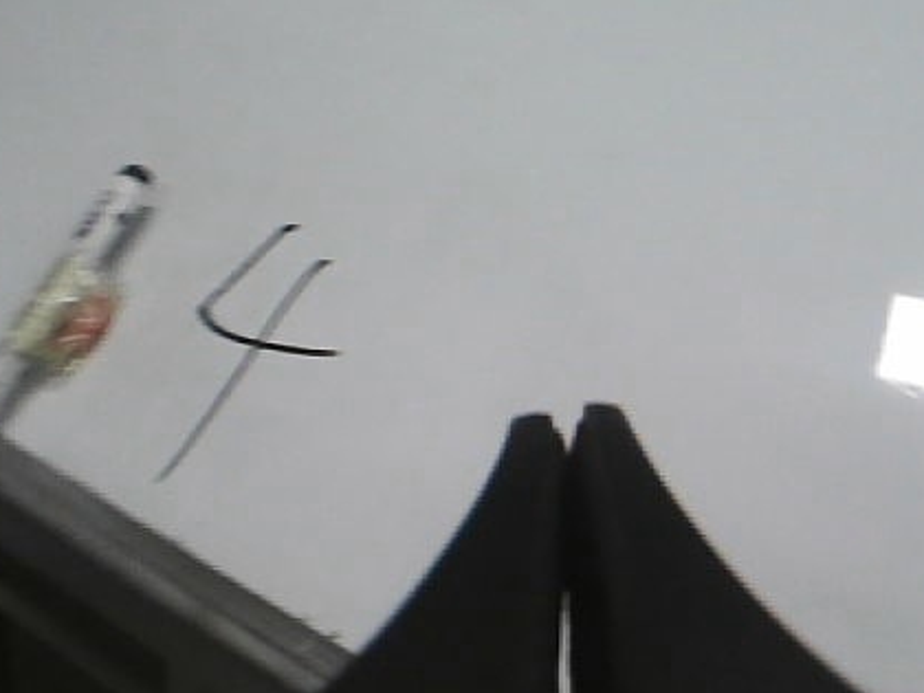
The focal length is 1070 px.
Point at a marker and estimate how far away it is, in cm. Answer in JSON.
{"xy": [60, 326], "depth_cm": 44.9}
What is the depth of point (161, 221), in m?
0.489
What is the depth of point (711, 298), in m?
0.392
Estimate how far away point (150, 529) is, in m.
0.402
